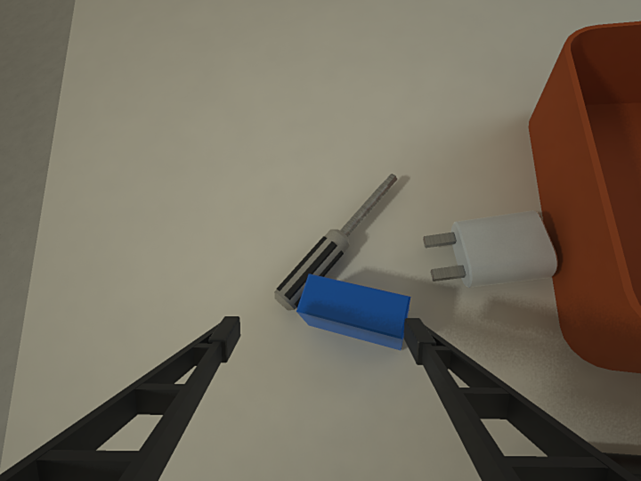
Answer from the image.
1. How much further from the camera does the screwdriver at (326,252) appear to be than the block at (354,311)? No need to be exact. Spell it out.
thirty-seven millimetres
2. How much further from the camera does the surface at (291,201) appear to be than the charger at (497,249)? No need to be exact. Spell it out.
seventy millimetres
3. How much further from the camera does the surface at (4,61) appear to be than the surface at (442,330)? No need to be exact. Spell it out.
one thousand six hundred fifty millimetres
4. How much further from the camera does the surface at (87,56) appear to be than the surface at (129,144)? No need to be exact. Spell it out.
eighty-six millimetres
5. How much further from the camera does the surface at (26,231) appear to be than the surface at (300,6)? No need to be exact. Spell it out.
eight hundred sixty-seven millimetres
